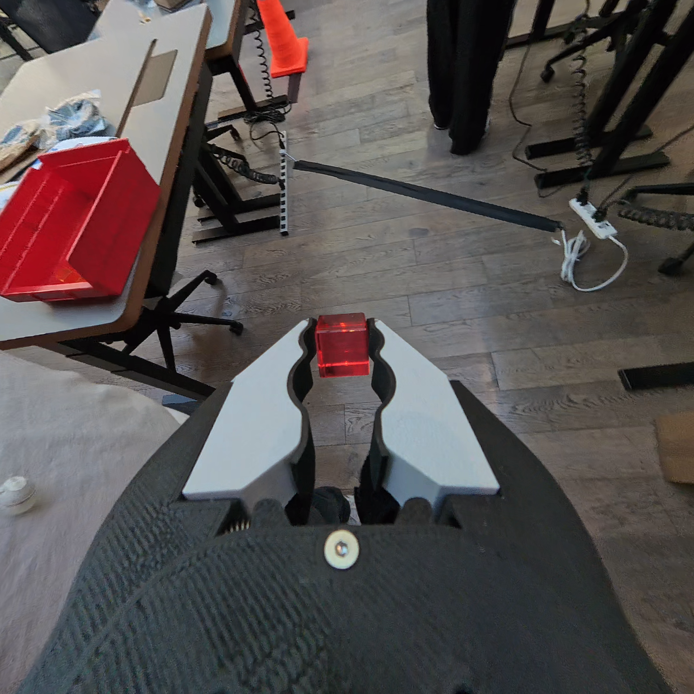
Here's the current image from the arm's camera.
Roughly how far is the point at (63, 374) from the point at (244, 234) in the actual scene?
Roughly 67.4 inches in a straight line.
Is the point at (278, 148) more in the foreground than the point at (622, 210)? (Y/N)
N
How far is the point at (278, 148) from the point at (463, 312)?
About 68.2 inches.
